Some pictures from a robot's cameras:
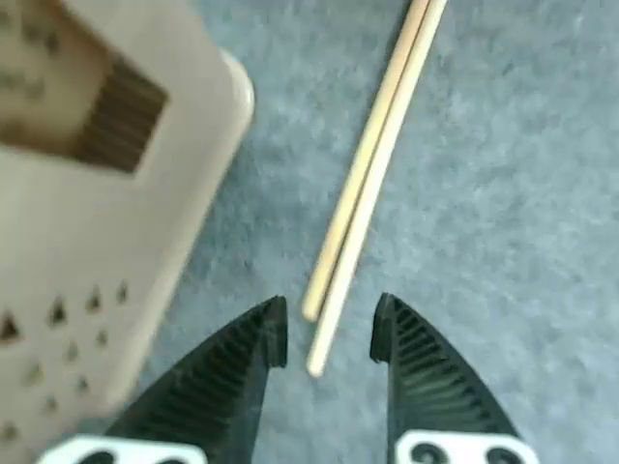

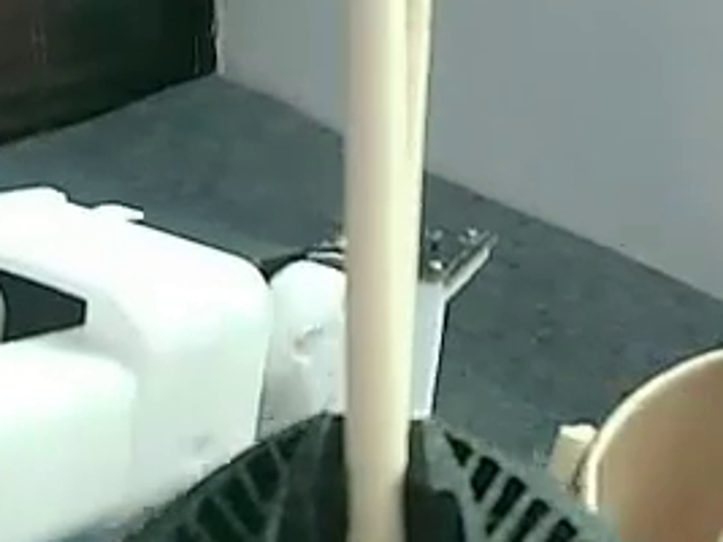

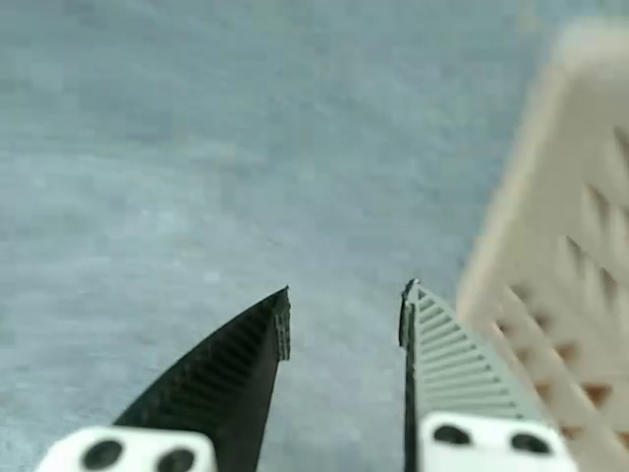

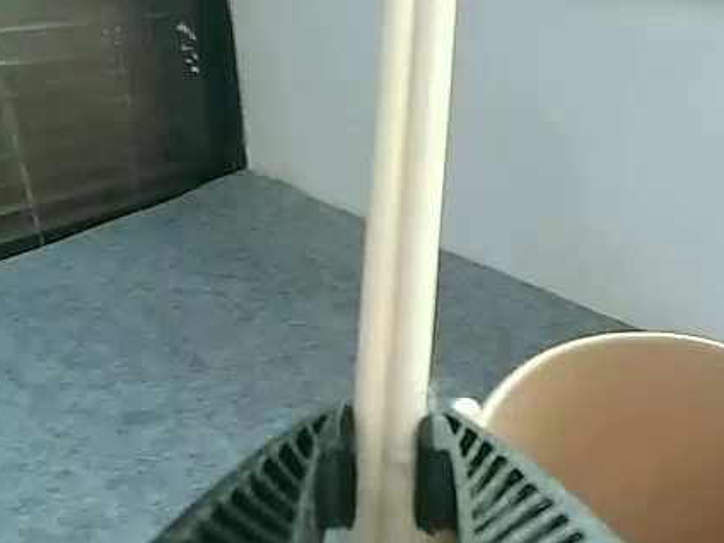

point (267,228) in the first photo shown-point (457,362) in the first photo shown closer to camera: Point (457,362) in the first photo shown.
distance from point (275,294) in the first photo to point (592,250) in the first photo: 0.120m.
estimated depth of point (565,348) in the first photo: 0.163m.
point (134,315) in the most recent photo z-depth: 0.546m.
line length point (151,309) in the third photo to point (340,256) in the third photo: 0.092m.
